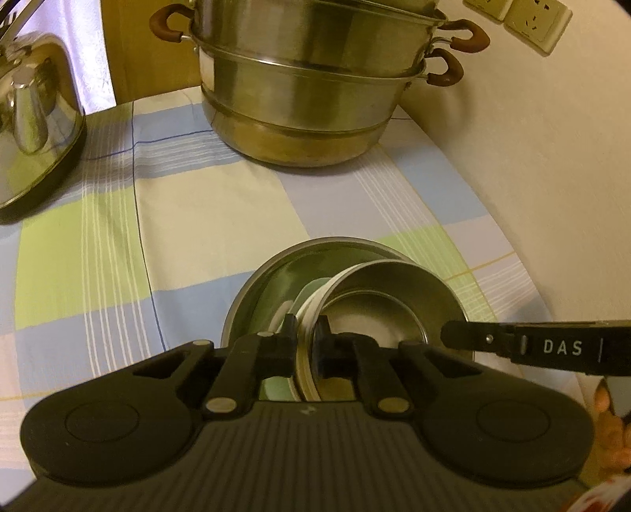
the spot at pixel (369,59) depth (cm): 22.0
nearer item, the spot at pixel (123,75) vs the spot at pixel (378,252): spot at pixel (378,252)
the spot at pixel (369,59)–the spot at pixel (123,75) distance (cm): 37.3
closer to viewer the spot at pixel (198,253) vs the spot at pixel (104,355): spot at pixel (104,355)
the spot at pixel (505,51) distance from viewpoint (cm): 27.0
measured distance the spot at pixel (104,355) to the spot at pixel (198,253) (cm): 13.5
